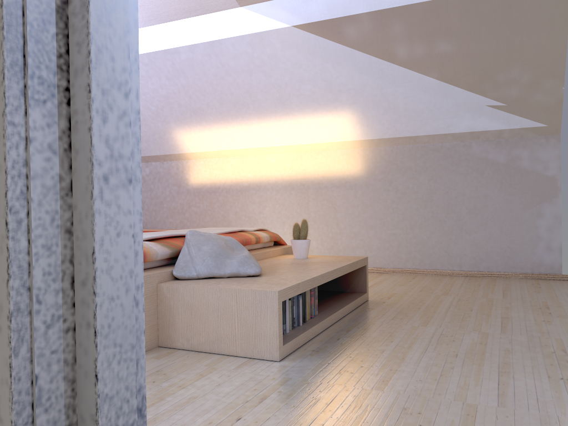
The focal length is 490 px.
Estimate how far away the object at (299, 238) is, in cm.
344.4
